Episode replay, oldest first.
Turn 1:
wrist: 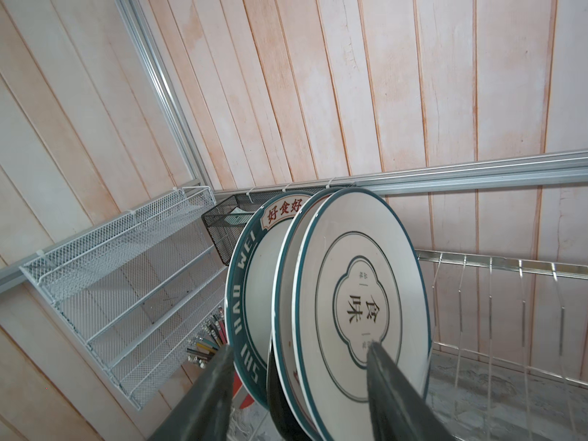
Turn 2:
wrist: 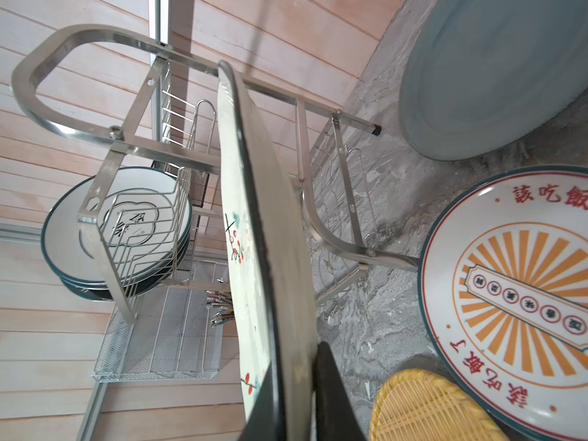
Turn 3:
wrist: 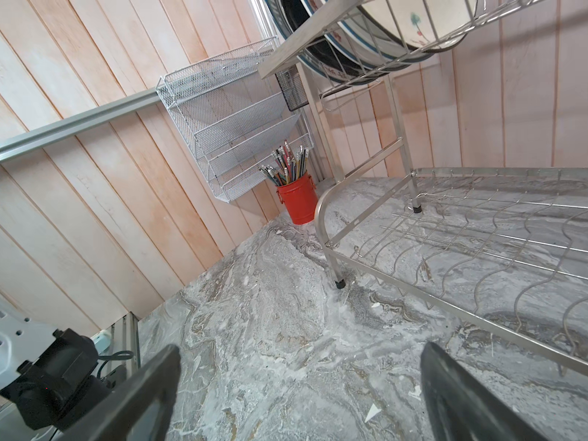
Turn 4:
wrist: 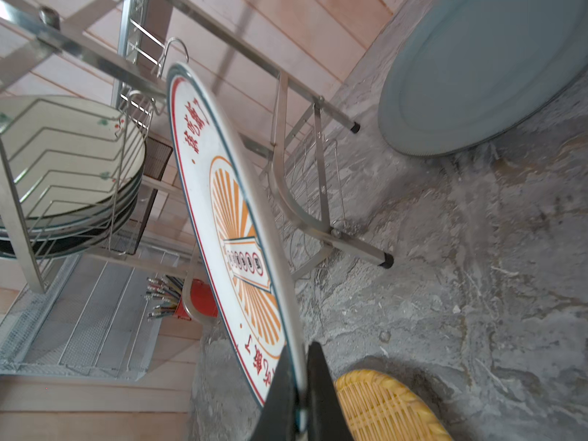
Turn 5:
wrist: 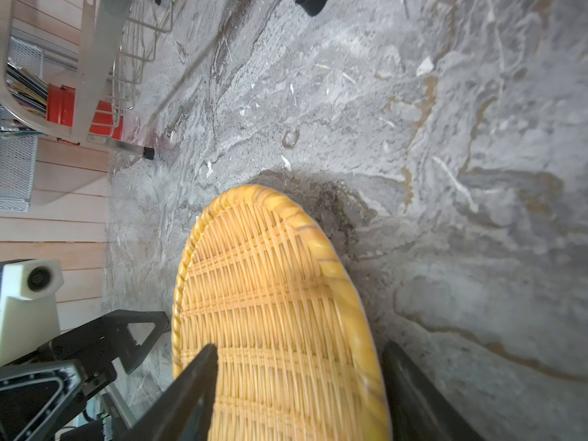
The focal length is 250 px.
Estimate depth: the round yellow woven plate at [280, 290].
12.6 cm
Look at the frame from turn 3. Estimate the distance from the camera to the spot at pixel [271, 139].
69.7 cm
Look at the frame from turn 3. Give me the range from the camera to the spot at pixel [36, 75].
53.3 cm
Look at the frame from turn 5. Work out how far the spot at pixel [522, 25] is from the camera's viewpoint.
7.2 cm
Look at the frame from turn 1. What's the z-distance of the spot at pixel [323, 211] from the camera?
19.1 cm
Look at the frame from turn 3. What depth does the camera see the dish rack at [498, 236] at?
36.7 cm
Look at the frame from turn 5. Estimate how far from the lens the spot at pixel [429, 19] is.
9.1 cm
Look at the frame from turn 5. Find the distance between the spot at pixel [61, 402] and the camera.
17.6 cm
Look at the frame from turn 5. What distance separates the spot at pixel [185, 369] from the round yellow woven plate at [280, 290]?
5.8 cm
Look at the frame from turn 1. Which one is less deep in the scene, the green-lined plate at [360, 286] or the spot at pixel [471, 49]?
the green-lined plate at [360, 286]
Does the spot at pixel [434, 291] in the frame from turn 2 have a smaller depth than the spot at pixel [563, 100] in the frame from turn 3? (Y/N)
Y
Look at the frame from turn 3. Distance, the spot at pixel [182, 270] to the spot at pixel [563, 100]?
90.1 cm
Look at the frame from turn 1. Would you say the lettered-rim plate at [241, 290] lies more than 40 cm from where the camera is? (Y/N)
N
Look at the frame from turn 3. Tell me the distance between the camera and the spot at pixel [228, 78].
66.5 cm
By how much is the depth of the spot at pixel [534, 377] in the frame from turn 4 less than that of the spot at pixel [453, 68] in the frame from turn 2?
12.8 cm
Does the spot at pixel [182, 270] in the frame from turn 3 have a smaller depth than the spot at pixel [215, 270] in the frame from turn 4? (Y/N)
N
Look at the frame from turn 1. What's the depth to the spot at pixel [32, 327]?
46.1 cm
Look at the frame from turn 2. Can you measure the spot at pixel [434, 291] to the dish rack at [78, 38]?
44.7 cm
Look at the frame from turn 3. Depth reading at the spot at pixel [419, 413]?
24.0 cm
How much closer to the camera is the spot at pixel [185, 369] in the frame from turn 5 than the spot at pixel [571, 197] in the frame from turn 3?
29.6 cm
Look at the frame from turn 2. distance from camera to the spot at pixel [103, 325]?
78.7 cm
